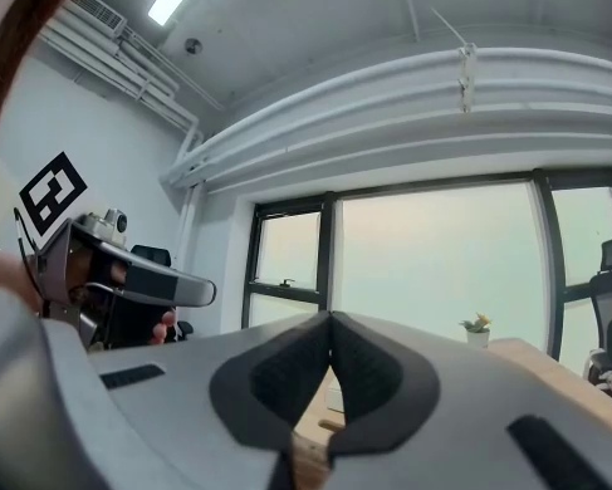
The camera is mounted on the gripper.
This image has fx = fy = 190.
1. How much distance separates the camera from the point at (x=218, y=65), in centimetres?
162.6 centimetres.
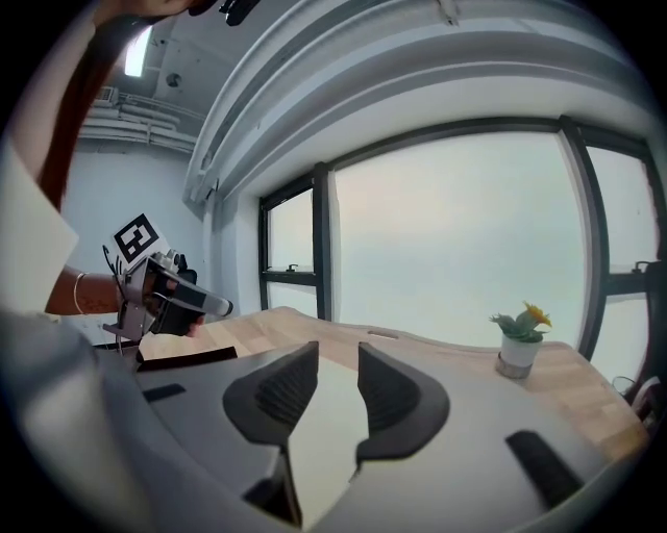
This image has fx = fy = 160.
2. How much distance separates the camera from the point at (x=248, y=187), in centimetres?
136.9 centimetres.
